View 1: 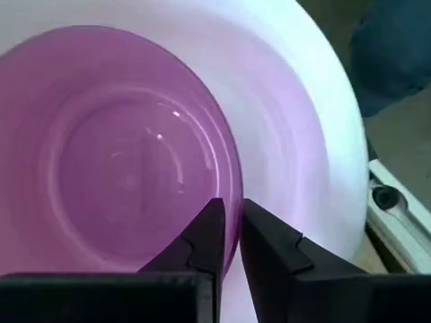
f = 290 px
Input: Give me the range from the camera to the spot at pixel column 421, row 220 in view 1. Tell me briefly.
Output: 13.0 cm from the camera.
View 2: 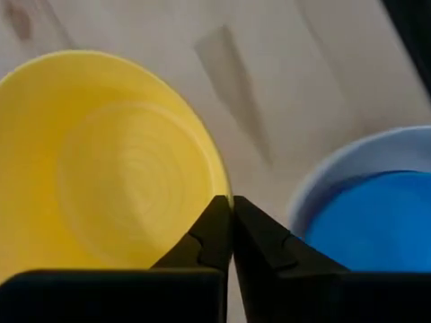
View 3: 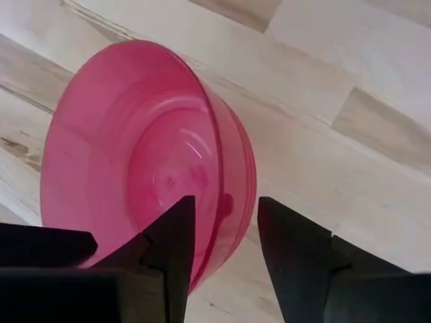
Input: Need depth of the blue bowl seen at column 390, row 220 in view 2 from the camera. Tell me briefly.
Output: The depth is 22.8 cm.
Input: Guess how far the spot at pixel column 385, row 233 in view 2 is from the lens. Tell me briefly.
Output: 22.9 cm.
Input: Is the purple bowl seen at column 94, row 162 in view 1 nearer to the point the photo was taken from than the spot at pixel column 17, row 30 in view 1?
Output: No.
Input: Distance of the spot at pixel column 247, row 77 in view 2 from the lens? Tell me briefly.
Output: Roughly 23.3 cm.
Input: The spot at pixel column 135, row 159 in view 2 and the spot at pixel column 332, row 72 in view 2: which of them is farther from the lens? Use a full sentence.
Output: The spot at pixel column 332, row 72 in view 2 is farther.
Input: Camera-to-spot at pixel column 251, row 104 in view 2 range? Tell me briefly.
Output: Roughly 23.5 cm from the viewpoint.
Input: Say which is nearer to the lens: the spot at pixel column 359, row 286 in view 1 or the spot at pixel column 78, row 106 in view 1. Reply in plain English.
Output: Looks like the spot at pixel column 359, row 286 in view 1.
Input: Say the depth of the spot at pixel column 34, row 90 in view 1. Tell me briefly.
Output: Roughly 12.2 cm.
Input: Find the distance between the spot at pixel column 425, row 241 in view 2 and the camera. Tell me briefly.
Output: I'd estimate 22.6 cm.
